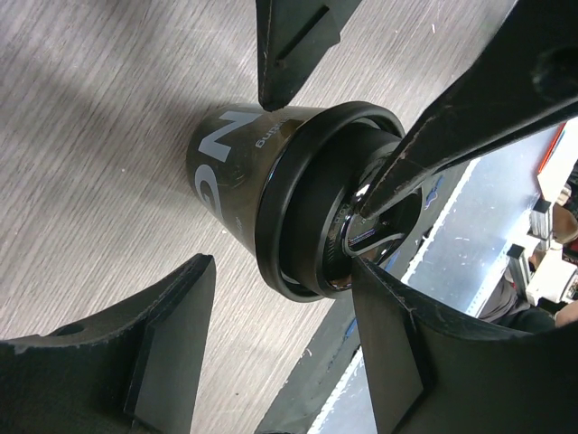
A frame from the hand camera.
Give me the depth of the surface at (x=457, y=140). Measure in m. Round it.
0.08 metres from the camera.
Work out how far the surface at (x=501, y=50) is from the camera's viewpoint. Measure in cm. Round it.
The surface at (x=501, y=50) sits about 6 centimetres away.
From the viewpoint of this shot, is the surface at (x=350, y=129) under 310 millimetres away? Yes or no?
yes
